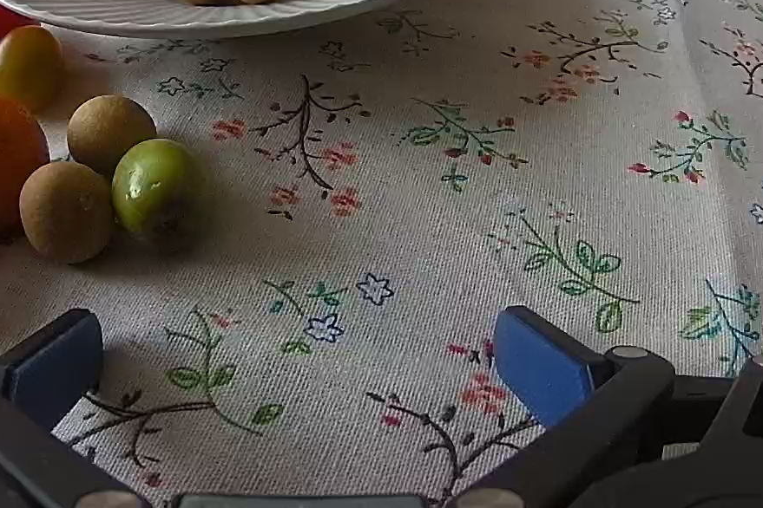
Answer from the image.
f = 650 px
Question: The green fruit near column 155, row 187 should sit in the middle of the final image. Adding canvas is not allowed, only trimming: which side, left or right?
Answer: right

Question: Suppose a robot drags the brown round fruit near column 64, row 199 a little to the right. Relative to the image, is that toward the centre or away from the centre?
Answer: toward the centre

